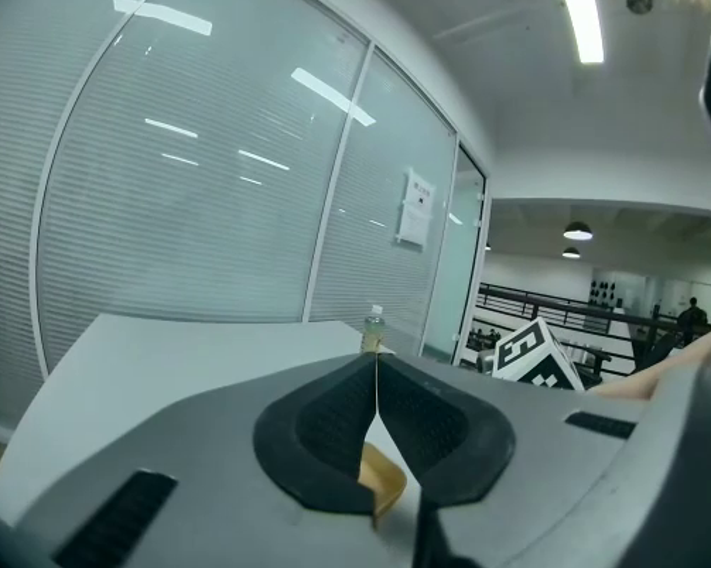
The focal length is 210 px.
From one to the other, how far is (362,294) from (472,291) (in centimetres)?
176.9

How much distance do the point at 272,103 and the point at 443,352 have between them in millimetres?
2555

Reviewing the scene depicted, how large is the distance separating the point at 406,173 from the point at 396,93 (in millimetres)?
550

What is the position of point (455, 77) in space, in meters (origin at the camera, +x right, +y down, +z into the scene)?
(0.986, -2.038, 1.385)

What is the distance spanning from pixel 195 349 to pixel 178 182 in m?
0.546

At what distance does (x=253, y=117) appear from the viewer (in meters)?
0.645

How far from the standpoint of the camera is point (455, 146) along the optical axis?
1.552 metres

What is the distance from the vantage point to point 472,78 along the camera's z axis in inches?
61.83

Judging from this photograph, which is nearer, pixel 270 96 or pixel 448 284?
pixel 270 96

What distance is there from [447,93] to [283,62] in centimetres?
154.4

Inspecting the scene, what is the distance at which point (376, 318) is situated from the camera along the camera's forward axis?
2.108ft

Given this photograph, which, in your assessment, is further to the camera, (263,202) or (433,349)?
(433,349)

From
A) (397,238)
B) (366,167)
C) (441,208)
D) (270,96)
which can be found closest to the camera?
(270,96)

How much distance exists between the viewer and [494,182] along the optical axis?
2.213 meters

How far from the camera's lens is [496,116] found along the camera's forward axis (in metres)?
2.086

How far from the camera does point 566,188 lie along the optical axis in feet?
5.074

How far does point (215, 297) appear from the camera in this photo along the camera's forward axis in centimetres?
73.9

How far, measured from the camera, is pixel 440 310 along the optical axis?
1.959m

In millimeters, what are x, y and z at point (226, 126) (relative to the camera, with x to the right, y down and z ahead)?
(-494, -565, 600)

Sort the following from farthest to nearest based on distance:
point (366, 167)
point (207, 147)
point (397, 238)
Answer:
1. point (397, 238)
2. point (366, 167)
3. point (207, 147)

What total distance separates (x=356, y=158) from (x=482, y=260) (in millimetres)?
2131

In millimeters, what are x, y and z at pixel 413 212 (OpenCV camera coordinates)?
(392, -480, 1350)

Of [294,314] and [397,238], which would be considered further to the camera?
[397,238]
